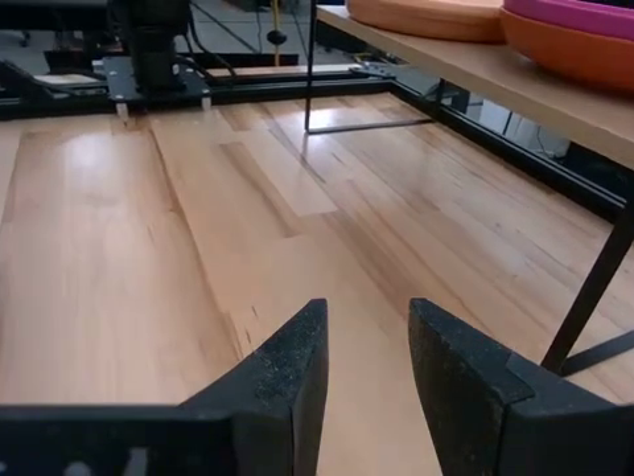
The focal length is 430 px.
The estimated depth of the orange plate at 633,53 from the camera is 21.1 centimetres.
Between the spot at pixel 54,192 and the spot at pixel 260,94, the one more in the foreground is the spot at pixel 54,192.
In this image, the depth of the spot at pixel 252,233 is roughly 36.8 centimetres.
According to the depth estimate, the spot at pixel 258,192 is 42.7 centimetres from the camera.
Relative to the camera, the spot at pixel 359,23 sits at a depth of 40.6 centimetres.
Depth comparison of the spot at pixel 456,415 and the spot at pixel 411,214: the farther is the spot at pixel 411,214.
